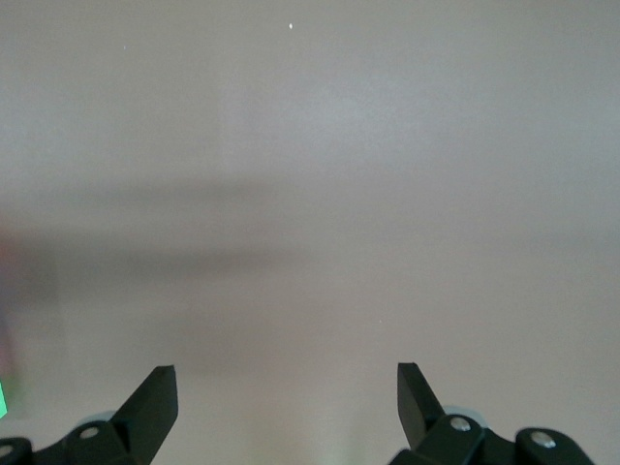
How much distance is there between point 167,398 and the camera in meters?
0.140

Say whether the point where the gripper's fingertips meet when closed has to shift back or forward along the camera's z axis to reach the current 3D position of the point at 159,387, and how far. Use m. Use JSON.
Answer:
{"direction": "back", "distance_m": 0.030}

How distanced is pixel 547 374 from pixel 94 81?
842mm

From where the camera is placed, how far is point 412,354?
0.619 m

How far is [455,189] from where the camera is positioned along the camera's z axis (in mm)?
560

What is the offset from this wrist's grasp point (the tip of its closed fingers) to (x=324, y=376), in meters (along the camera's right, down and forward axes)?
(0.030, 0.175, 0.454)

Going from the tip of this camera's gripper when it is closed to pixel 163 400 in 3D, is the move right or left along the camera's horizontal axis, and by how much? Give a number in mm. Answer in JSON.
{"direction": "left", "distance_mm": 44}

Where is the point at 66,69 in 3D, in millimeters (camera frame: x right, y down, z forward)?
(-325, -218, 491)

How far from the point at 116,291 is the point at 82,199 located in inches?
5.66

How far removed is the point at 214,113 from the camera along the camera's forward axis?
51.5cm

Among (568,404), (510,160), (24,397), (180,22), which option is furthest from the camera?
(568,404)

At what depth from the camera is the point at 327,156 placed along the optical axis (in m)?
0.538

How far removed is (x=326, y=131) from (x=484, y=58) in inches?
9.56

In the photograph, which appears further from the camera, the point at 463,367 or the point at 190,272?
the point at 463,367

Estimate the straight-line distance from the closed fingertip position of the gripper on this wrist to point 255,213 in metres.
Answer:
0.403

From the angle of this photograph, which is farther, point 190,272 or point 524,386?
point 524,386

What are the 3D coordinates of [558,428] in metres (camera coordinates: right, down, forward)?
(0.443, 0.350, 0.669)

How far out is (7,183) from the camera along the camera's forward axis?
0.519m

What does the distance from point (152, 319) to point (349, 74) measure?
1.527ft

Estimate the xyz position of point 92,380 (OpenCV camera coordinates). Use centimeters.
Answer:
(-35.1, 23.4, 59.4)

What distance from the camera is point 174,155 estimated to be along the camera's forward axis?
1.720 feet

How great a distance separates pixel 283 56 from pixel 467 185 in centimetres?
32.3

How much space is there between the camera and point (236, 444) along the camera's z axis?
63.7 centimetres

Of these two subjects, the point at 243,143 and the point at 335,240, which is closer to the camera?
the point at 243,143

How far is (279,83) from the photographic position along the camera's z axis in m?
0.512

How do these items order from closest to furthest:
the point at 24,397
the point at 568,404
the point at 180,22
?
the point at 180,22 → the point at 24,397 → the point at 568,404

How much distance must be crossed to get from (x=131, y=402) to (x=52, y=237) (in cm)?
53.3
